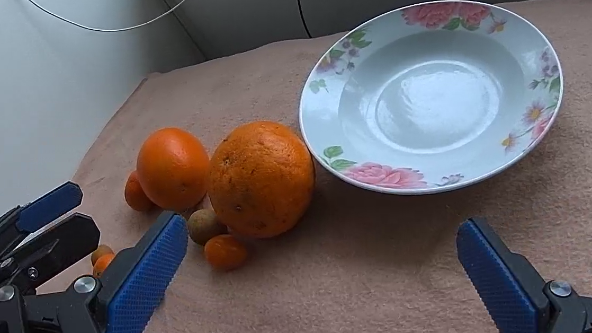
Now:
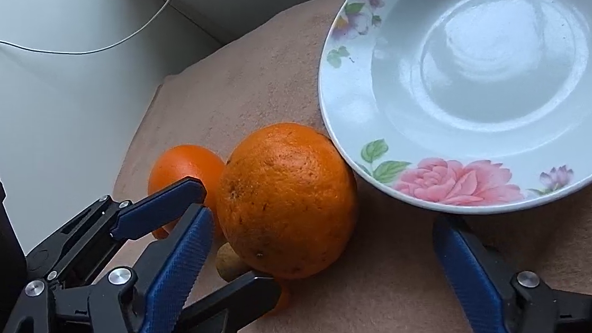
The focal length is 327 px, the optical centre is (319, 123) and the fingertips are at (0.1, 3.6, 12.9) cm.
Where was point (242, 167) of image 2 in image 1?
[238, 143]
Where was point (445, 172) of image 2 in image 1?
[379, 170]
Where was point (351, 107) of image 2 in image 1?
[321, 122]
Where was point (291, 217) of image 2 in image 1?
[270, 180]
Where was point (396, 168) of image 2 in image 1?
[347, 164]
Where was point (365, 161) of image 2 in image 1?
[326, 157]
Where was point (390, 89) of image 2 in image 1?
[351, 115]
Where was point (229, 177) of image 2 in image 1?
[225, 150]
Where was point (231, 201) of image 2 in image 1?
[224, 167]
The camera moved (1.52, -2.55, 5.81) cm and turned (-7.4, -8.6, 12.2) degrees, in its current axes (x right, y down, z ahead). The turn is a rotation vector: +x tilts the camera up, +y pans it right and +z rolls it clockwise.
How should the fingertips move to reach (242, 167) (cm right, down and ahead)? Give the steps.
In image 1: (238, 143)
Lens distortion: small
With the camera's turn undone = (238, 143) rotated by (7.4, 8.6, -12.2) degrees = (290, 112)
Parallax in y = 112 − 167 = -55 px
Pixels from centre = 112 − 123 = -11 px
Depth = (focal length × move down − pixels from centre × move ahead) ÷ parallax = (327 × (-2.55) − (-11) × 5.81) ÷ (-55) = (-833.85 − (-63.91)) ÷ (-55) = -769.94 ÷ (-55) = 14.0 cm
Right of the camera = (x − centre x) × depth ÷ focal length = (242 − 319) × 14.0 ÷ 327 = -3.3 cm
Down from the camera = (y − centre y) × depth ÷ focal length = (167 − 123) × 14.0 ÷ 327 = 1.9 cm
From the fingertips = (right, down, depth) − fingertips = (-3.3, 1.9, 14.0) − (0.1, 3.6, 12.9) = (-3.4, -1.7, 1.1) cm
Between the fingers? maybe
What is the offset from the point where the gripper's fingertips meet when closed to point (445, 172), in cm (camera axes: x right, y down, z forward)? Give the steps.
In image 1: (379, 170)
Lens distortion: small
With the camera's turn undone = (379, 170) rotated by (7.4, 8.6, -12.2) degrees = (435, 109)
Parallax in y = 109 − 172 = -63 px
Pixels from centre = 109 − 123 = -14 px
Depth = (focal length × move down − pixels from centre × move ahead) ÷ parallax = (327 × (-2.55) − (-14) × 5.81) ÷ (-63) = (-833.85 − (-81.34)) ÷ (-63) = -752.51 ÷ (-63) = 11.9 cm
Right of the camera ≈ 4.9 cm
Down from the camera ≈ 1.9 cm
From the fingertips = (right, down, depth) − fingertips = (4.9, 1.9, 11.9) − (0.1, 3.6, 12.9) = (4.8, -1.7, -1.0) cm
Between the fingers? no
